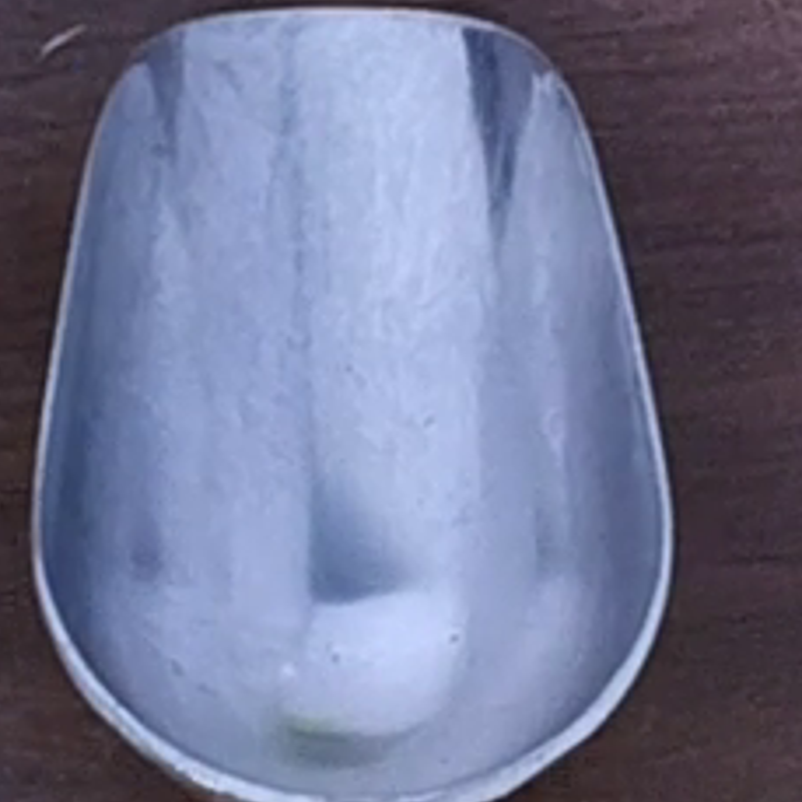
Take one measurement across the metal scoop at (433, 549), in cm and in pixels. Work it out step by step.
Real size ≈ 5.8 cm
Edges: (36, 549), (670, 549)
Apparent size = 670 - 36 = 634 px
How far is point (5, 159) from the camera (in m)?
0.165
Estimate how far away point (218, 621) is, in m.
0.118
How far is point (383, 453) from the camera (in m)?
0.131
